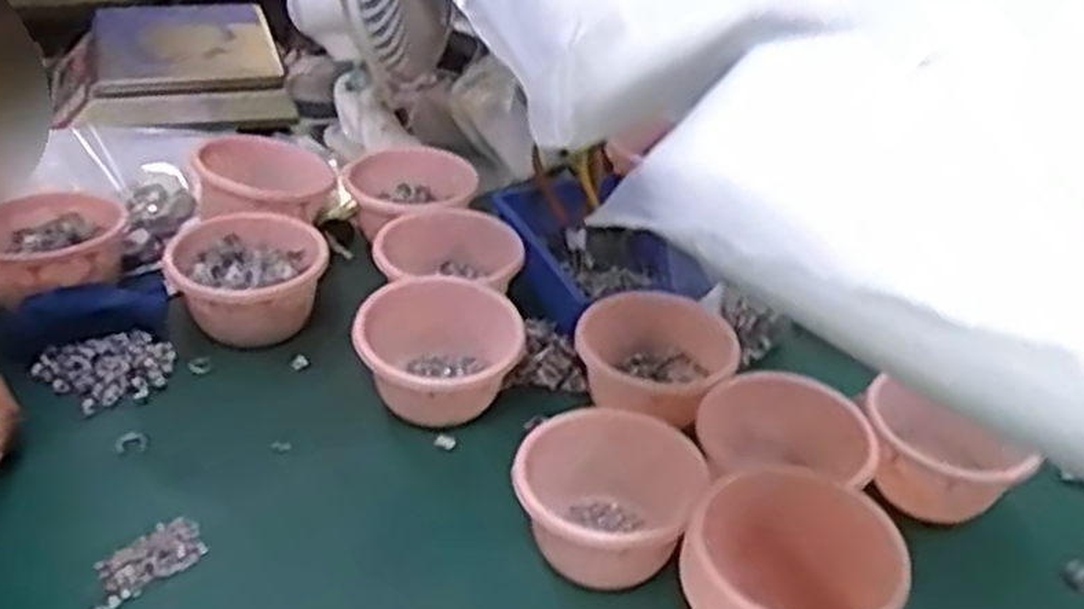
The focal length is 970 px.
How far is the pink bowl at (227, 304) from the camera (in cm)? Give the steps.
Edge pixels: (161, 264), (328, 264)
Real size: about 16.9 cm
Size in the image = 328 - 161 = 167 px
Depth = focal length * real size / size in the image = 970 * 16.9 / 167 = 98.2 cm
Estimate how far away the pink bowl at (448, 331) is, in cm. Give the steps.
Edge pixels: (351, 342), (525, 342)
Real size: about 16.4 cm
Size in the image = 525 - 351 = 174 px
Depth = focal length * real size / size in the image = 970 * 16.4 / 174 = 91.4 cm
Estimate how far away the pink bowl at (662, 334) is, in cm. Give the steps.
Edge pixels: (575, 349), (740, 349)
Real size: about 16.0 cm
Size in the image = 740 - 575 = 165 px
Depth = focal length * real size / size in the image = 970 * 16.0 / 165 = 94.1 cm
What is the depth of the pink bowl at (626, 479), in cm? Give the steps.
Edge pixels: (510, 480), (711, 480)
Real size: about 16.4 cm
Size in the image = 711 - 510 = 201 px
Depth = focal length * real size / size in the image = 970 * 16.4 / 201 = 79.1 cm
